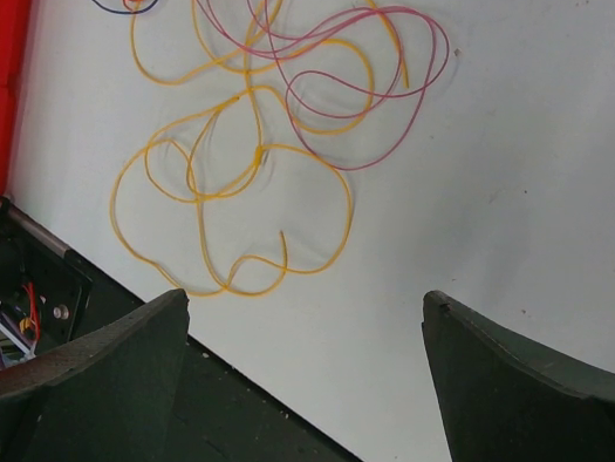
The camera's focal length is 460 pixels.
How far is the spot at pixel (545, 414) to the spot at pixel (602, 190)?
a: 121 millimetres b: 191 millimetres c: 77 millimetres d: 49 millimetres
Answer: b
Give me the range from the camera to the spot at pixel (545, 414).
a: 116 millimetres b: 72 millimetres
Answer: b
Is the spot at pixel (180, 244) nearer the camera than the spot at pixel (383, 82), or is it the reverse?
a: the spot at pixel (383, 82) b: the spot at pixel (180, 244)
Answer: a
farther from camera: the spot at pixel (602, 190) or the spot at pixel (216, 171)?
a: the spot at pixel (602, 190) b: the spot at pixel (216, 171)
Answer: b
